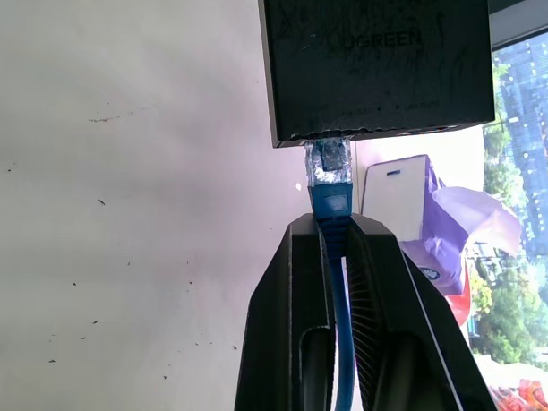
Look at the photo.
> depth of pixel (30, 310) relative to pixel (347, 50), how much more
Roughly is fine.
3 cm.
> depth of pixel (119, 36) relative to pixel (46, 348), how much more
Roughly is fine.
4 cm.
> depth of pixel (179, 77) relative to pixel (157, 329), how much more
Roughly is fine.
3 cm.
